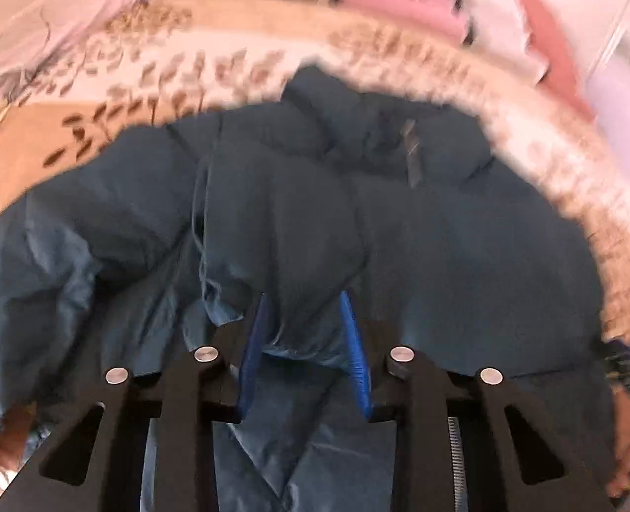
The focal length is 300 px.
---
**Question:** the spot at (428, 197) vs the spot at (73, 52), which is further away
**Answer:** The spot at (73, 52) sits farther back.

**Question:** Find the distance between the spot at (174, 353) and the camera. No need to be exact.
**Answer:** That's 14 cm.

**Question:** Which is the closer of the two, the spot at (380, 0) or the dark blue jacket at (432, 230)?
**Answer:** It's the dark blue jacket at (432, 230).

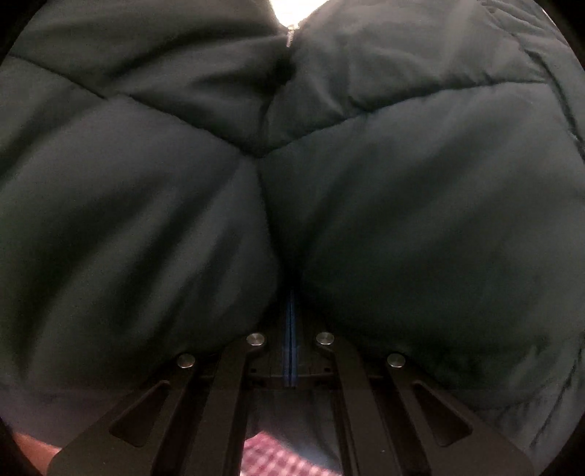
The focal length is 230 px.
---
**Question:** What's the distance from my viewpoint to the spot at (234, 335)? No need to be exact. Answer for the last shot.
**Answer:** I'd estimate 8 cm.

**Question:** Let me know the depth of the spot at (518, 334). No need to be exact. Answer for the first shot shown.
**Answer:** Depth: 20 cm.

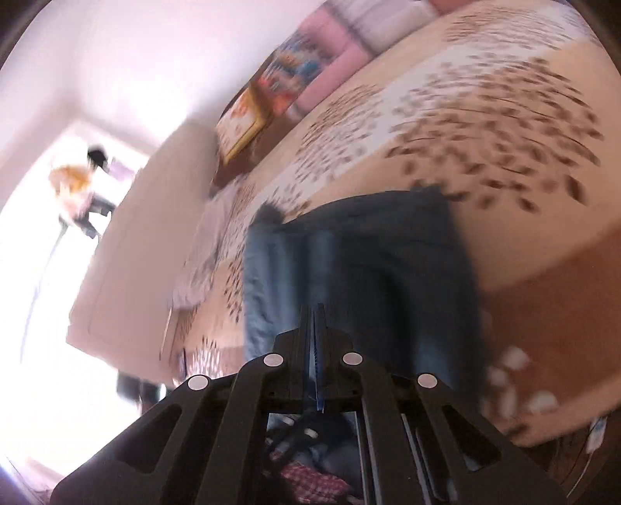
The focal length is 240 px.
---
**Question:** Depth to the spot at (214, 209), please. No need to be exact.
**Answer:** 115 cm, roughly.

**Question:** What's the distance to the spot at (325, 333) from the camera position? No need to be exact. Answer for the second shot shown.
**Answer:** I'd estimate 8 cm.

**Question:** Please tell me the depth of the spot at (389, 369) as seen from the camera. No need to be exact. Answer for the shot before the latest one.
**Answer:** Depth: 6 cm.

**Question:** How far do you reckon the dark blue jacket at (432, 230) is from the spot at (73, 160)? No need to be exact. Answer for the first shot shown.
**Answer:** Roughly 33 cm in a straight line.

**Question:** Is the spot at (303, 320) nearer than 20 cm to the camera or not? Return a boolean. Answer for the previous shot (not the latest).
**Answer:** True

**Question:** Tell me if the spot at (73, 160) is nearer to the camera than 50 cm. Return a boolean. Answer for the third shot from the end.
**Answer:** True

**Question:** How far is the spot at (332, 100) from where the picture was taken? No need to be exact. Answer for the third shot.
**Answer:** It's 72 cm away.

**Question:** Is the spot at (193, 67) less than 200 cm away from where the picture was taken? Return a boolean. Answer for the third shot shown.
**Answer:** True

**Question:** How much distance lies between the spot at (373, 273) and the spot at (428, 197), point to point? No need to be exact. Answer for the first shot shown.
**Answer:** Around 10 cm, point to point.

